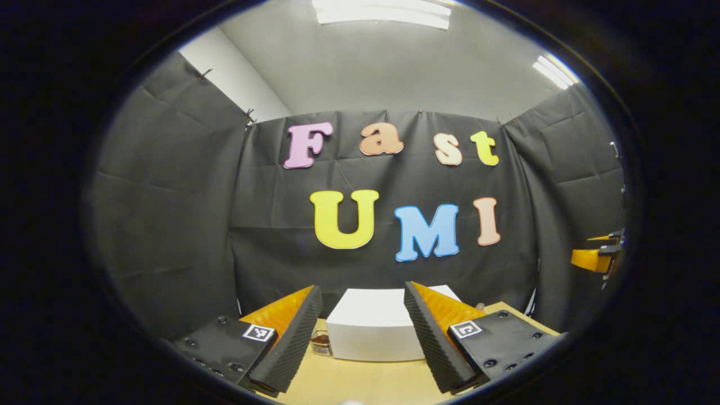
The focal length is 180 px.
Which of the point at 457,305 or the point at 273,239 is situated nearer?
the point at 457,305

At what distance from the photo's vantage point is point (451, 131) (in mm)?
1032

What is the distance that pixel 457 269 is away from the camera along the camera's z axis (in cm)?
81.4

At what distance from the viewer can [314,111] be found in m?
2.48

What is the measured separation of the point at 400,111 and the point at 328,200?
865mm

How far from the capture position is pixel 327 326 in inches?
15.94

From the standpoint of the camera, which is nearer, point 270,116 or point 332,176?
point 332,176

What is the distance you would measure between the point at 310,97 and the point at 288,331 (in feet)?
9.64

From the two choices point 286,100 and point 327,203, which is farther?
point 286,100

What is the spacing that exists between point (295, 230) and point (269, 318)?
0.81 metres

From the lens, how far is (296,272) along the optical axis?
79.9 centimetres

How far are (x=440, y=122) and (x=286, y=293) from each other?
5.049 ft

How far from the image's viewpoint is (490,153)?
97.5cm

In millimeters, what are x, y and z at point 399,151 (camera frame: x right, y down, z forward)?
(230, -361, 990)

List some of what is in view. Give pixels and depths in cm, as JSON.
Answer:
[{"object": "boxy white microwave oven", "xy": [374, 329], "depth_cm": 38.8}]

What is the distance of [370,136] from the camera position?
1.02m

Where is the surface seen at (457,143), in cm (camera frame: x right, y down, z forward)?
(64.1, -46.8, 100.3)

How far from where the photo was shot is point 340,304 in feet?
1.80
